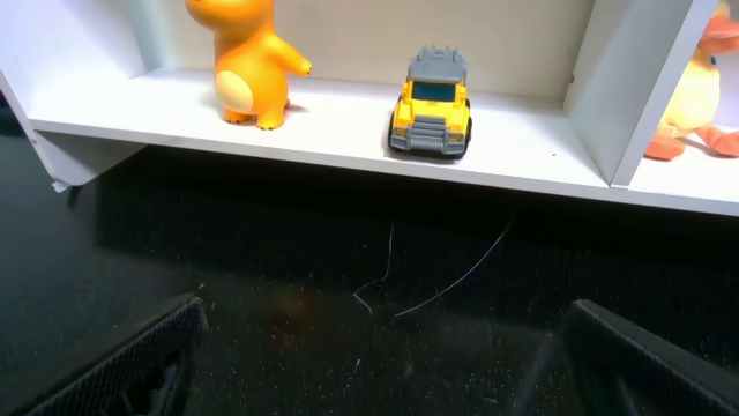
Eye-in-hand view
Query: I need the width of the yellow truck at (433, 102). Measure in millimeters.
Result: roughly 52 millimeters
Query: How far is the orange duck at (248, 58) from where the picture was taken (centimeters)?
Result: The depth is 30.7 centimeters.
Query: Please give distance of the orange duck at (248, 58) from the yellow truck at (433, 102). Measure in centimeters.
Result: The distance is about 15.7 centimeters.
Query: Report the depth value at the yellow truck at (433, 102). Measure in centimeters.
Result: 26.8 centimeters, roughly.
